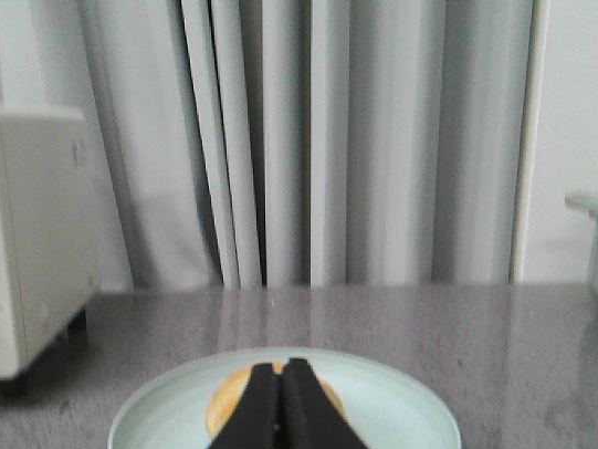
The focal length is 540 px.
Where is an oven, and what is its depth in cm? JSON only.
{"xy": [25, 221], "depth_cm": 38.3}
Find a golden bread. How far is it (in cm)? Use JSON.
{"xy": [223, 404], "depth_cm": 31.8}
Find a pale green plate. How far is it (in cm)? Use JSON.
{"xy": [391, 427], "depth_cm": 34.7}
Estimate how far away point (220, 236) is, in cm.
68.1
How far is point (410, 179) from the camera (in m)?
0.679
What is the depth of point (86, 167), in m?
0.521
